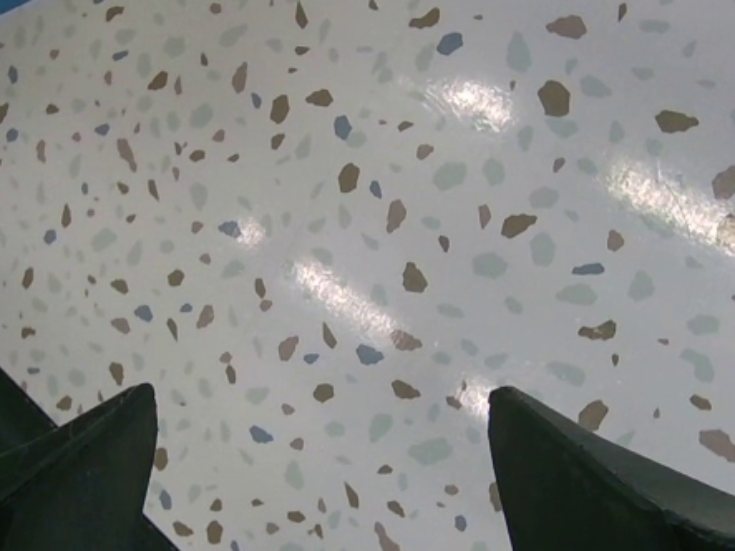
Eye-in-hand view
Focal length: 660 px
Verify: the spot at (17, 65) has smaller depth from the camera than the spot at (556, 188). nope
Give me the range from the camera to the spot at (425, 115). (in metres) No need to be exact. 0.40 metres
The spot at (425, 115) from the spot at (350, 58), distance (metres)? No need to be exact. 0.06 metres
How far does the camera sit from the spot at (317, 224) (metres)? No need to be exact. 0.43 metres
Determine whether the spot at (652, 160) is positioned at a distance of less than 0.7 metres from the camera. yep
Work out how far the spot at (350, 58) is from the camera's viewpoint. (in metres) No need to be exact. 0.42 metres
